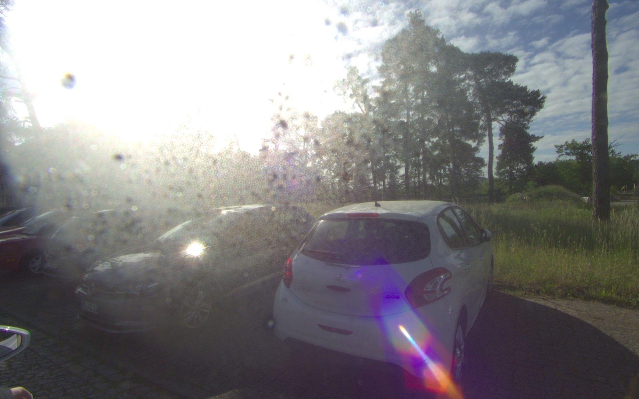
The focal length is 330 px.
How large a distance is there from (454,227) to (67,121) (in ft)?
68.5

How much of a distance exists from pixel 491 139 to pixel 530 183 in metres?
44.9

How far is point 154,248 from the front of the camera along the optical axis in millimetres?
4245

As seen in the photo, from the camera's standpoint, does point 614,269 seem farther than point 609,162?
No

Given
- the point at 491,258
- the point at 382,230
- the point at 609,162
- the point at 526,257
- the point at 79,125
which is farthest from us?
the point at 79,125

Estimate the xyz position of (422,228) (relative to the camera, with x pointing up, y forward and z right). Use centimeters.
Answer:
(-18, 275, 86)

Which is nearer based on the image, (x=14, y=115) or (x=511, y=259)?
(x=511, y=259)

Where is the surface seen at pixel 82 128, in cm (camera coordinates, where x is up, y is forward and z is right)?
(377, 1661, -1208)

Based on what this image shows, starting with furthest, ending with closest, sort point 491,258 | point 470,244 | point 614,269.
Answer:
point 614,269 > point 491,258 > point 470,244

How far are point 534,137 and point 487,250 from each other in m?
42.9

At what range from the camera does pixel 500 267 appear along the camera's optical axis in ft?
19.0

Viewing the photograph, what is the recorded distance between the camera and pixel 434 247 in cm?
255

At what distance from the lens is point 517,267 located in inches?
230

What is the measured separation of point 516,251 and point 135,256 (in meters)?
6.75

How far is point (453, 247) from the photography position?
9.43 feet

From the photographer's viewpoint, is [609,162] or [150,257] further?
[609,162]

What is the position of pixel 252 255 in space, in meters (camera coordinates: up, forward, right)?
(-0.68, 4.59, -0.94)

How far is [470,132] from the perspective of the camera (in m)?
39.6

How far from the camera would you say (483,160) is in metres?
47.5

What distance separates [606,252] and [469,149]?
149 feet

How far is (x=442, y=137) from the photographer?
45301 millimetres

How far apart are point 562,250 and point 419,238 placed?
619cm

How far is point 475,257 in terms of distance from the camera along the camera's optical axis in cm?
319
